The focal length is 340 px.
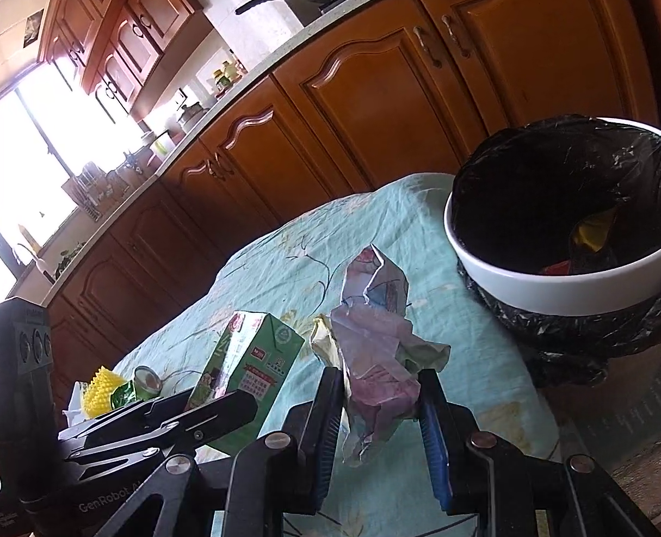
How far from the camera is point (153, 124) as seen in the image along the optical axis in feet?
6.681

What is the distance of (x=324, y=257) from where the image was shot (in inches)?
14.96

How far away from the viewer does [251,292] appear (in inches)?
17.27

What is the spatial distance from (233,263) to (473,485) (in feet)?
2.553

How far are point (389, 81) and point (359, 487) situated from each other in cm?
82.9

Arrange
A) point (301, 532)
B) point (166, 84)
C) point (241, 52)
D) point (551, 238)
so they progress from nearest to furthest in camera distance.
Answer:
1. point (301, 532)
2. point (551, 238)
3. point (241, 52)
4. point (166, 84)

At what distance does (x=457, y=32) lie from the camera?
1.847 ft

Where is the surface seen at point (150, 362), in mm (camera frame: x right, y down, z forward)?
(-321, 157, 513)

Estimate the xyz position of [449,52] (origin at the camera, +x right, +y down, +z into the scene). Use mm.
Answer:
(248, -497, 610)

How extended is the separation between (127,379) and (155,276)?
0.989 m

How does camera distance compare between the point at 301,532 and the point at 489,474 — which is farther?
the point at 301,532

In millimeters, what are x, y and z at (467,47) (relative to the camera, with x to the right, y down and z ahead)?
(281, -499, 580)

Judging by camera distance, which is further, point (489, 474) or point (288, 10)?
point (288, 10)

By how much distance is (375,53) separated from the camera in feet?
2.245

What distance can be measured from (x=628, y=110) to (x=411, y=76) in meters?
0.532

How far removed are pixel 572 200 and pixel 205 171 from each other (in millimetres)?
1308

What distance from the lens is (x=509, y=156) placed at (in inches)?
10.21

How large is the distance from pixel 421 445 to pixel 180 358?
0.392 m

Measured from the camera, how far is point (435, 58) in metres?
0.631

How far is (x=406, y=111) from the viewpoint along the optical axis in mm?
772

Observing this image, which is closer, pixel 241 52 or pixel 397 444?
pixel 397 444

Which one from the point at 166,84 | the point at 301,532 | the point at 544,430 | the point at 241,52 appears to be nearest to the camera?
the point at 544,430

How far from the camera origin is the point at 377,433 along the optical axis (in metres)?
0.103
